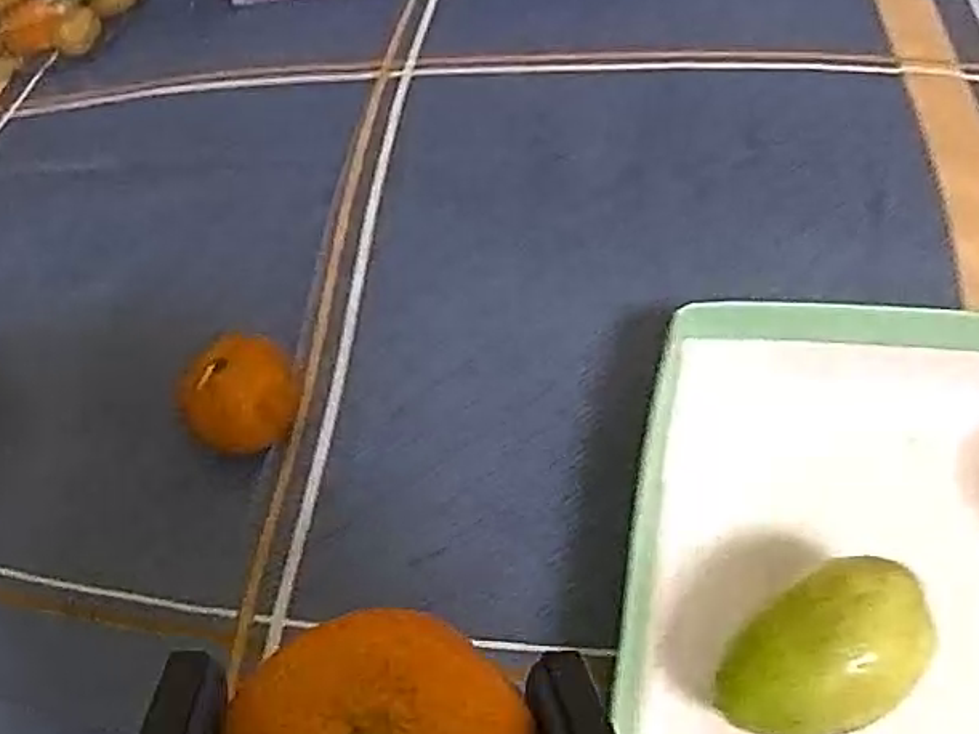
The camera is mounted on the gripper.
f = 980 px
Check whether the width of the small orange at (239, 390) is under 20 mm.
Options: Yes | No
No
